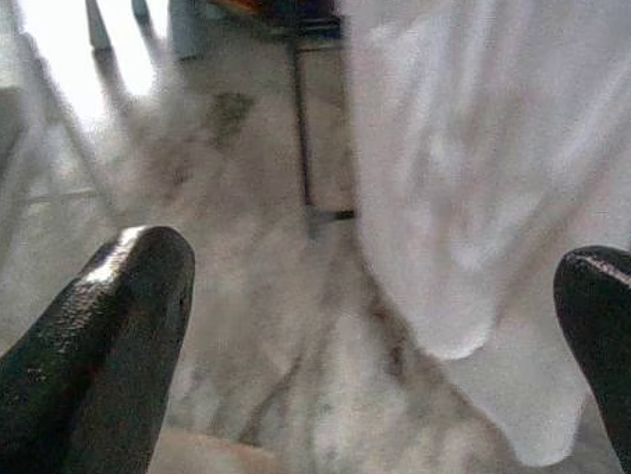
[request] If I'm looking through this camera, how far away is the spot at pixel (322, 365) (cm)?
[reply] 86.1cm
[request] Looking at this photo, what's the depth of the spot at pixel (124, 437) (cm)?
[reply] 7.3cm
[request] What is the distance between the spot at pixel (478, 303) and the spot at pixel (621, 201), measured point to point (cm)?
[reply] 18.4cm
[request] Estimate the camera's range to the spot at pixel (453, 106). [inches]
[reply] 17.4in
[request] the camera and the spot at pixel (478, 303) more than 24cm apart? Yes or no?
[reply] Yes
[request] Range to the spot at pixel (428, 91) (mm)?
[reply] 457mm
